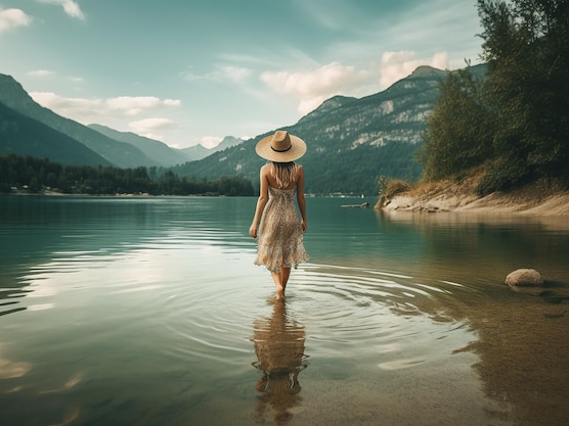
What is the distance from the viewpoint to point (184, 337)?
6487 mm

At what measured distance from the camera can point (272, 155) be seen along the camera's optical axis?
9.05m

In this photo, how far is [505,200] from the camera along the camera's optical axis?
4709 centimetres

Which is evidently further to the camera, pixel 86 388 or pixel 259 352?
pixel 259 352

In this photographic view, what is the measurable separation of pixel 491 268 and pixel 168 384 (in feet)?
38.9

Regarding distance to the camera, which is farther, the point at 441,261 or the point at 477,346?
the point at 441,261

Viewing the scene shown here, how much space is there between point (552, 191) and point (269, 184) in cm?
4213

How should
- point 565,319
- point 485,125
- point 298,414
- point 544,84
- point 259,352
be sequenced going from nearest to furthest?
point 298,414 → point 259,352 → point 565,319 → point 544,84 → point 485,125

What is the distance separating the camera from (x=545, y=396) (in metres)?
4.41

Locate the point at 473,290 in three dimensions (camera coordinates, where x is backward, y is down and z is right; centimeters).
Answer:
(-1032, 181, 438)

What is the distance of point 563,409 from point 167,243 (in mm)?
19202

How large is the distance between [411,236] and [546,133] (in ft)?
74.4

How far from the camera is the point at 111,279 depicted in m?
11.7

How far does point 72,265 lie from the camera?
14.1 m

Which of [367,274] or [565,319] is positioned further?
[367,274]

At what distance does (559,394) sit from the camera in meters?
4.46

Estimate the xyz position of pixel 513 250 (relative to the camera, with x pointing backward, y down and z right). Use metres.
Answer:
(-17.95, 1.53, 9.22)

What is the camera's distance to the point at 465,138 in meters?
56.2

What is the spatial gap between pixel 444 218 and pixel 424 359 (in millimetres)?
40079

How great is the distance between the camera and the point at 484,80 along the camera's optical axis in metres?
54.5

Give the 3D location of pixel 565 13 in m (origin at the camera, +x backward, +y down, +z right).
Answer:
(-38.10, -17.07, 24.02)

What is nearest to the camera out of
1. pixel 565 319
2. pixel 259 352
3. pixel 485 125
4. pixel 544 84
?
pixel 259 352

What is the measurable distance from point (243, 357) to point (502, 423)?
300cm
